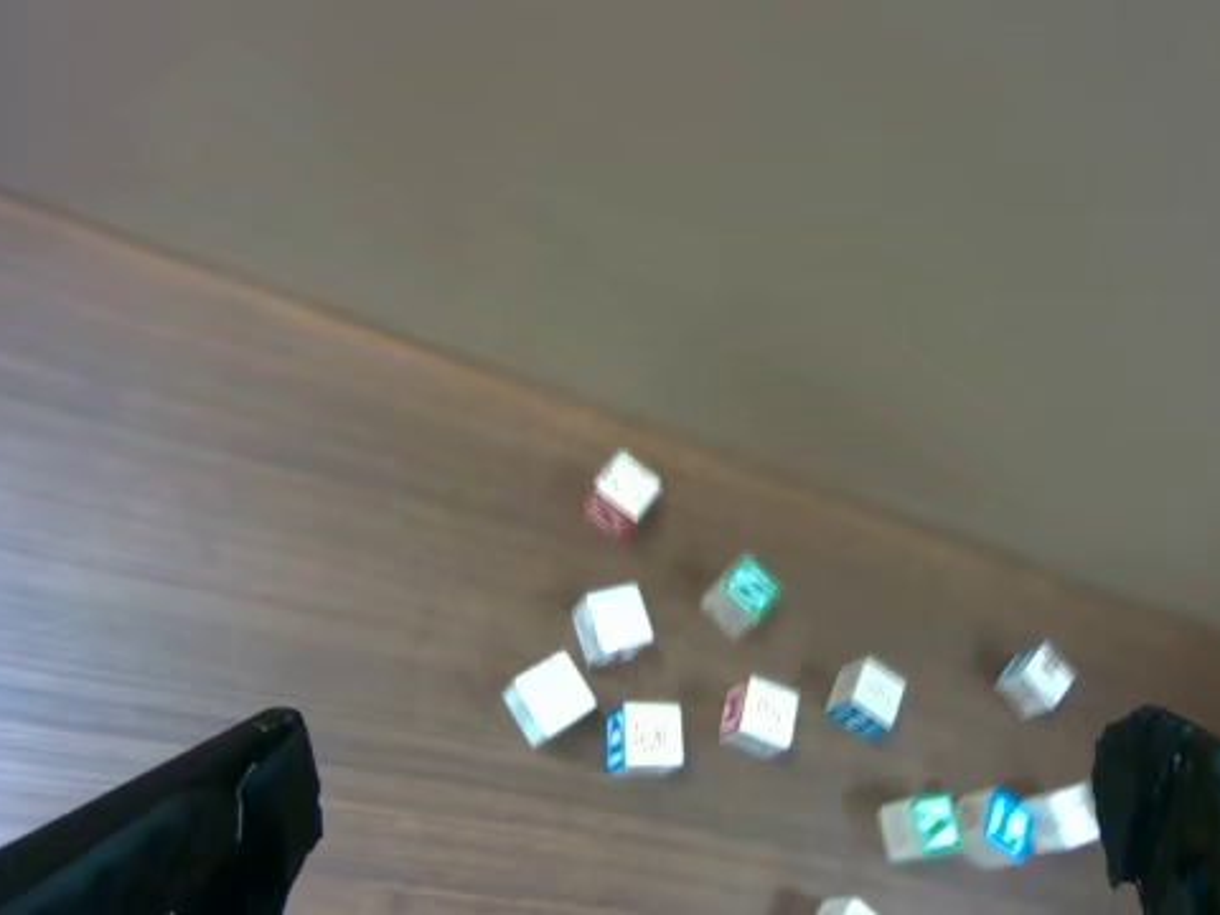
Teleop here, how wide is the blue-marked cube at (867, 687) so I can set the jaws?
It measures about 3.8 centimetres.
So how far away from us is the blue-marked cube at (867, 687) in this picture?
Roughly 47.3 centimetres.
